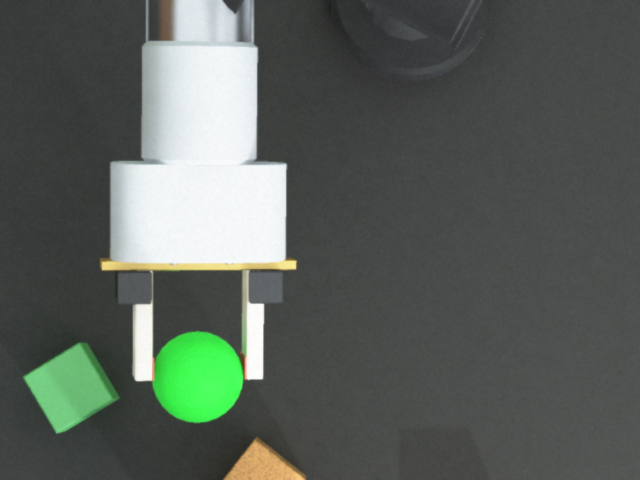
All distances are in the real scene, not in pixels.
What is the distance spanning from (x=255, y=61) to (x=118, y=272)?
15.4cm

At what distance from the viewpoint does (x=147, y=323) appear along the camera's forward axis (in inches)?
47.17

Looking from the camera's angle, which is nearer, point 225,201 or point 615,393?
point 225,201

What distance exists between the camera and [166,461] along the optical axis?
52.78 inches

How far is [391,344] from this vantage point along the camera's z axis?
1.346m

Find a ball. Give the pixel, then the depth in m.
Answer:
(197, 377), 1.190 m

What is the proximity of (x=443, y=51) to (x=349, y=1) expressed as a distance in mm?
73

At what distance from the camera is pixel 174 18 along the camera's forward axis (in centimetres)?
117.0

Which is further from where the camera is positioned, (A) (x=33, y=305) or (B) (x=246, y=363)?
(A) (x=33, y=305)

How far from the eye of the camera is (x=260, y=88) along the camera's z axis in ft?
4.455

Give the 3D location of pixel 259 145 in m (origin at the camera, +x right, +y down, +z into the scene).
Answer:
(-0.042, -0.066, 1.355)

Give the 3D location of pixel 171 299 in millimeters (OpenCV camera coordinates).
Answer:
(-103, 41, 1348)

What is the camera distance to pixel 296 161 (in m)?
1.354

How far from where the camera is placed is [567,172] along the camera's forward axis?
1.354m

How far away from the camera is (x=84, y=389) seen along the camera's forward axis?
4.264 ft

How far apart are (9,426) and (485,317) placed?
0.338 meters

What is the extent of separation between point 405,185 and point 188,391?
0.251 metres
